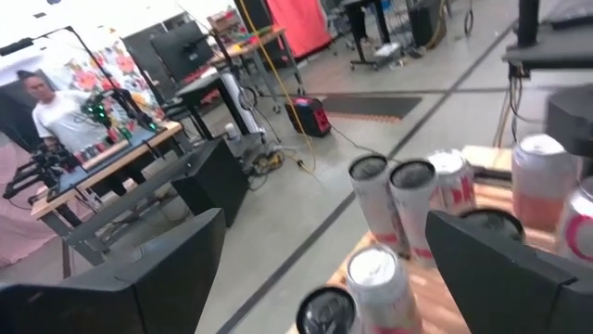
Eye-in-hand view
**Checking: how far is the point at x=162, y=312 from the point at x=267, y=106?
(A) 16 ft
(B) 9 ft
(C) 27 ft
(D) 46 ft**
(A) 16 ft

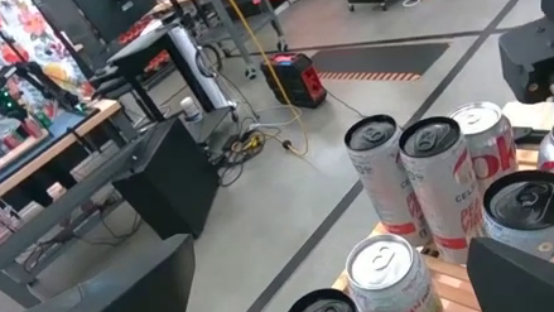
**Checking: how far is the point at x=217, y=158 from the point at x=449, y=281?
(A) 17 ft
(B) 10 ft**
(B) 10 ft

